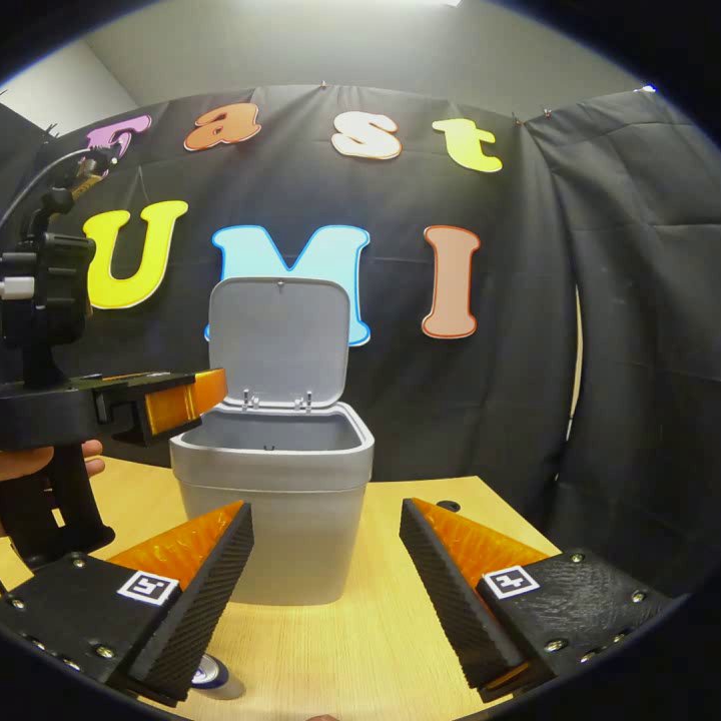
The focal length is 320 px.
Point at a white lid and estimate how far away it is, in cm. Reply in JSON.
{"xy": [276, 316], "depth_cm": 40.9}
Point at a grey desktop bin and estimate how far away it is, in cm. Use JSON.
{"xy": [276, 454], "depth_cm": 26.5}
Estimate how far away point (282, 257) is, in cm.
61.0
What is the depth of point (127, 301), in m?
0.60
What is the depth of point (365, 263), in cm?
62.4
